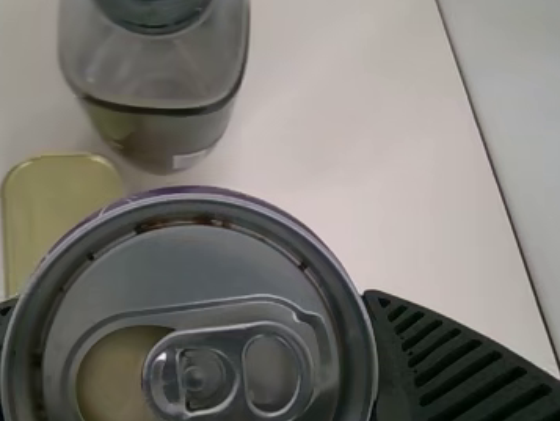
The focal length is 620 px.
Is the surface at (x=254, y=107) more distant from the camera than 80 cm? Nope
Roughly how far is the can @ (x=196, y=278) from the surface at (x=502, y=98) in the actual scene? 29.7 cm
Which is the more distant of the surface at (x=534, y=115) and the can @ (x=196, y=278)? The surface at (x=534, y=115)
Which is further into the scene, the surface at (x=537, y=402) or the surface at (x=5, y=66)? The surface at (x=5, y=66)
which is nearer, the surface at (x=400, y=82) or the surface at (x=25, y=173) The surface at (x=25, y=173)
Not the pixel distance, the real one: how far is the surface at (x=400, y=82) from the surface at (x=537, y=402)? 29.9 cm
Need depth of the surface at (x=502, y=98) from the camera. 34.7 cm
